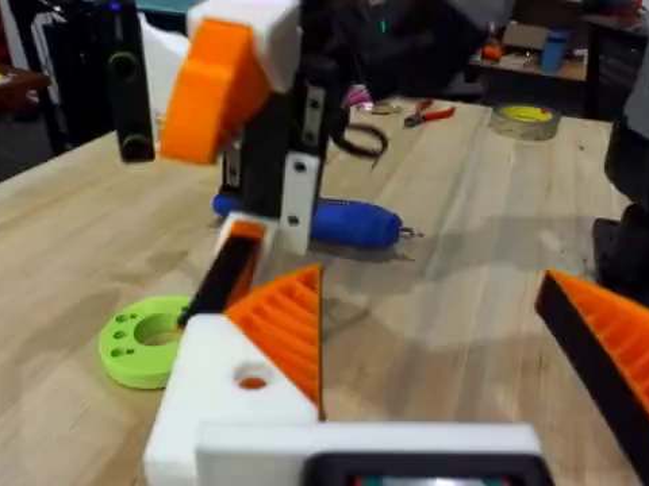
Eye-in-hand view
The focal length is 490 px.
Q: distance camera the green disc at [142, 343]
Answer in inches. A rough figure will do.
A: 15 inches.
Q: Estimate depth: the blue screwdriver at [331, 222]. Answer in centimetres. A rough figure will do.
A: 49 centimetres.
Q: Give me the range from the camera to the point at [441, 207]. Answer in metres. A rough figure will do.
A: 0.59 metres.
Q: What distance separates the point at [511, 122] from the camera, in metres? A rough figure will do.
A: 0.79 metres.
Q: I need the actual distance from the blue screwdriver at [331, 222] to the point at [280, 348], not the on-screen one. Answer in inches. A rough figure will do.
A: 14 inches.
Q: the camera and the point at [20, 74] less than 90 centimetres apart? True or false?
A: False.
